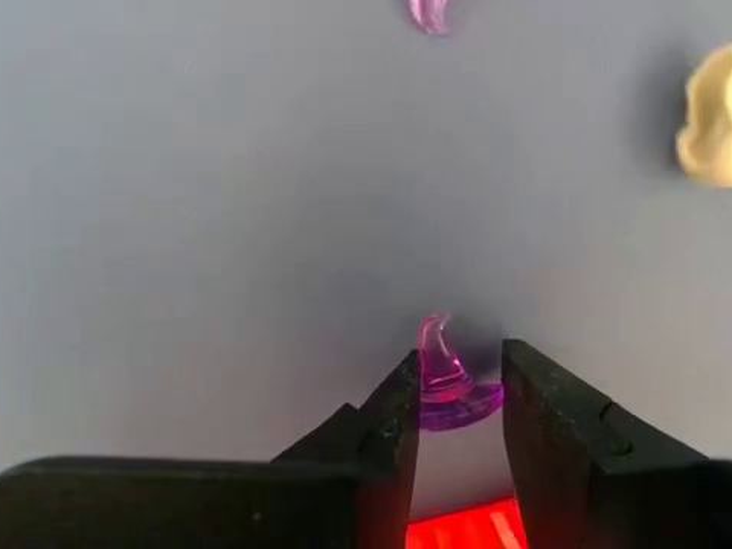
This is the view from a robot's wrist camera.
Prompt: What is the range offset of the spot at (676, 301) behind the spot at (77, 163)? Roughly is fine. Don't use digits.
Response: two centimetres

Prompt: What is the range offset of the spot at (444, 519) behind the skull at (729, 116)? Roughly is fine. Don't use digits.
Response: four centimetres

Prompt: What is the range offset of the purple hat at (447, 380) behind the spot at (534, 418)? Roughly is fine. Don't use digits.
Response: three centimetres

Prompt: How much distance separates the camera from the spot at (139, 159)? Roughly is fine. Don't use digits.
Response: nine centimetres

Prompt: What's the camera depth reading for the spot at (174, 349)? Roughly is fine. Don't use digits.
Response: ten centimetres

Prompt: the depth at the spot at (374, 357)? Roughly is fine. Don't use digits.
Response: eleven centimetres

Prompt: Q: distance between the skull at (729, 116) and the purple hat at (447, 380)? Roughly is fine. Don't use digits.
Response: seven centimetres

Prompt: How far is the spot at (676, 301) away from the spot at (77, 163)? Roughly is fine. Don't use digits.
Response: twelve centimetres

